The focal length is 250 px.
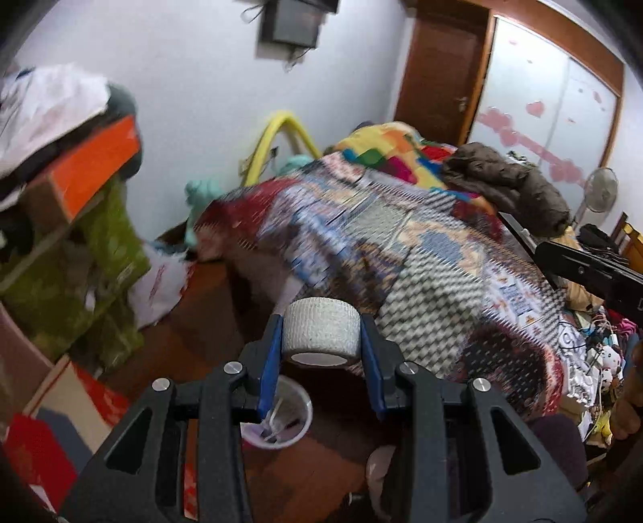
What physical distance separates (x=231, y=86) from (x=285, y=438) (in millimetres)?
1392

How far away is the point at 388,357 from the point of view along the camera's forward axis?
8.3 centimetres

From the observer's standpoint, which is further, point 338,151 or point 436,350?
point 338,151

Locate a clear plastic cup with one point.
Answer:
[281,419]

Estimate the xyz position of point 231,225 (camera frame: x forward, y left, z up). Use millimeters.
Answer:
(536, 207, 77)

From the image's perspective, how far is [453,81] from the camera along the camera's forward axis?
196.3 centimetres

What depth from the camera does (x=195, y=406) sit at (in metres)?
0.060

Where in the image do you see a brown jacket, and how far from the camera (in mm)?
[506,185], 633 mm

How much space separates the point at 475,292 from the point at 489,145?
6.886ft

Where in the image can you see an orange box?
(97, 165)

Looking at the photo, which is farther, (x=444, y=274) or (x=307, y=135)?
(x=307, y=135)

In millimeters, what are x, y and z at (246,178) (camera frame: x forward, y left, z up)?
(1252, 408, 439)

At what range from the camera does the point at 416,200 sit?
0.787 m

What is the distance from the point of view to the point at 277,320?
4.24 inches

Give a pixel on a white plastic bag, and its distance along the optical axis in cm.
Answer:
(161, 282), 74.2 cm

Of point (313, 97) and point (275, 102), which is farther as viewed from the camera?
point (313, 97)

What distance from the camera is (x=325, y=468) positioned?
50.9cm

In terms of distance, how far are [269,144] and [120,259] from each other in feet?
3.382

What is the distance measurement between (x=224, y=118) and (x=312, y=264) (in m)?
0.963

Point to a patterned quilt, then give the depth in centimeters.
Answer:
(402, 250), 51.4 centimeters

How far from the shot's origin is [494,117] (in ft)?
5.071

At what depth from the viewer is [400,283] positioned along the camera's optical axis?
455mm
